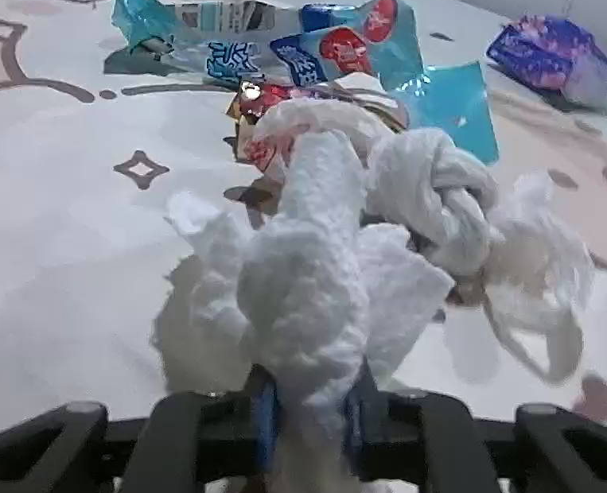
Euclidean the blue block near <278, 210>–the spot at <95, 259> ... Not in frame
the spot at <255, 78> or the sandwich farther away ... No sandwich in view
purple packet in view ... Y
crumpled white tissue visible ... Y
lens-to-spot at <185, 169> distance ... 0.291 meters
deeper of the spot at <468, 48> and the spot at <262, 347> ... The spot at <468, 48>
